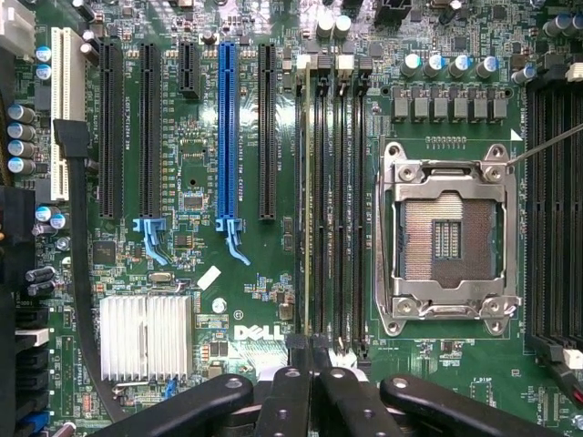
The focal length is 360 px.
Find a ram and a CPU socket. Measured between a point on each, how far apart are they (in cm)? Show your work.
Ram: at (308, 201), depth ~ 18.6 cm
CPU socket: at (448, 239), depth ~ 19.0 cm
Difference across the image ~ 7.8 cm
Depth difference = 19.0 - 18.6 = 0.4 cm
Distance = sqrt(difference across the image**2 + depth difference**2) = sqrt(7.8**2 + 0.4**2) = 7.8 cm
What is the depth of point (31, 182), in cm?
18.9
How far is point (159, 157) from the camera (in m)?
0.19
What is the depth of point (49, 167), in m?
0.19
